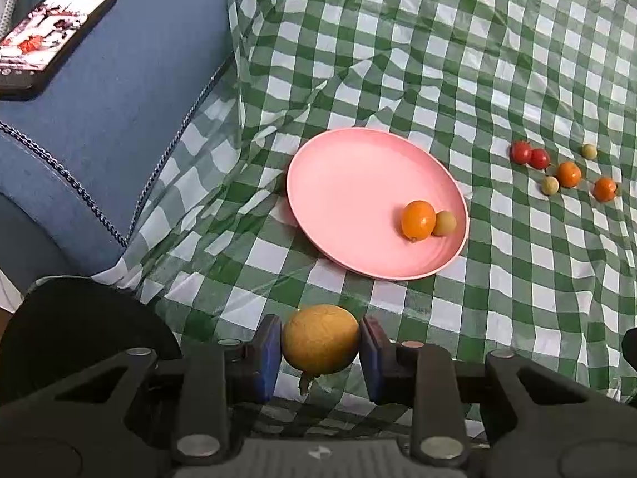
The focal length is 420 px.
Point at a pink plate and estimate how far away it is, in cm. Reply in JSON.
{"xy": [350, 180], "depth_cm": 45.3}
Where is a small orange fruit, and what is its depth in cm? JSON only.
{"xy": [418, 218], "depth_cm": 41.0}
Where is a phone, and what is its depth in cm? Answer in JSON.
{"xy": [19, 67], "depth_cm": 23.4}
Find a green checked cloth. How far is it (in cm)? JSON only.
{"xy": [470, 4], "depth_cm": 59.2}
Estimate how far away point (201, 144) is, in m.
0.416
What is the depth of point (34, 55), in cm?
24.3
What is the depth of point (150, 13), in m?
0.339
